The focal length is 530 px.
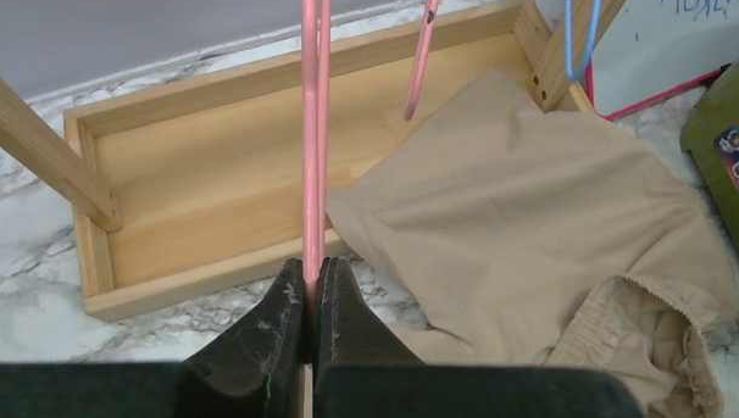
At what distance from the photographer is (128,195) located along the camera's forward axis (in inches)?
23.09

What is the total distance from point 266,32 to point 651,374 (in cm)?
58.4

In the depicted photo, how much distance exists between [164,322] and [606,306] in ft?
1.475

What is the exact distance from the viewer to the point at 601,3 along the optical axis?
0.484 m

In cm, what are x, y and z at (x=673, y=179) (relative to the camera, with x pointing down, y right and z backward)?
(-3.2, 32.8, -58.1)

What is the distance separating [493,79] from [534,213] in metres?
0.182

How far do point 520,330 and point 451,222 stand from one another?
5.14 inches

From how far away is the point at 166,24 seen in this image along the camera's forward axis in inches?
24.32

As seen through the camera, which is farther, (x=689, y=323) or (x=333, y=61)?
(x=333, y=61)

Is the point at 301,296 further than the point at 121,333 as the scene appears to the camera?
No

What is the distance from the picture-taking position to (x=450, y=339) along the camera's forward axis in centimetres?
51.1

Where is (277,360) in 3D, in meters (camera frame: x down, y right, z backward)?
(0.023, -0.014, -0.079)

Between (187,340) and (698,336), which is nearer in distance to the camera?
(698,336)

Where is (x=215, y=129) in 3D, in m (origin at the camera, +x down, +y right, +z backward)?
(-0.094, -0.184, -0.620)

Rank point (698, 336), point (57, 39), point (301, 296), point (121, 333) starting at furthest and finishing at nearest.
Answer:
point (57, 39)
point (121, 333)
point (698, 336)
point (301, 296)

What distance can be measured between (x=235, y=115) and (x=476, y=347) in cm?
37.9

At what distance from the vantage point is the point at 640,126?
64.9 cm

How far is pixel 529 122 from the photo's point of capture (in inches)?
24.61

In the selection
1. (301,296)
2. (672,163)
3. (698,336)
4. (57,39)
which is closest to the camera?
(301,296)

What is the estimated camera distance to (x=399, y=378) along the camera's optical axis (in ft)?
0.110

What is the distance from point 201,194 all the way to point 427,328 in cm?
28.9

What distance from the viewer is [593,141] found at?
0.580 metres

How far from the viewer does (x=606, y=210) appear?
59.7 centimetres
